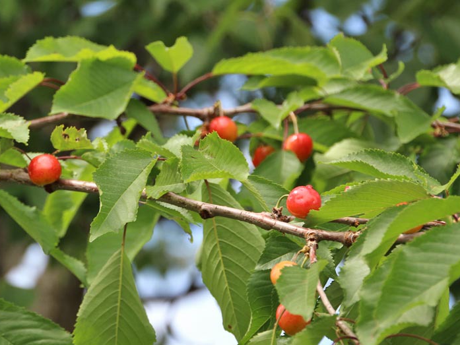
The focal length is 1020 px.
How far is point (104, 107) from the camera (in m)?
0.605
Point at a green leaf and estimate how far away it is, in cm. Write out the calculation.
Position in the image: (228, 262)
Edge pixels: (219, 187), (237, 338)
Size in the image = sqrt((237 - 219)^2 + (338 - 187)^2) = 152 px
Physical size: about 8.0 cm
Depth = focal length * physical size / size in the image = 1020 * 8.0 / 152 = 53.7 cm
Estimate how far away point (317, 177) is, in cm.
64.2
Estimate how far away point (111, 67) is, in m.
0.624
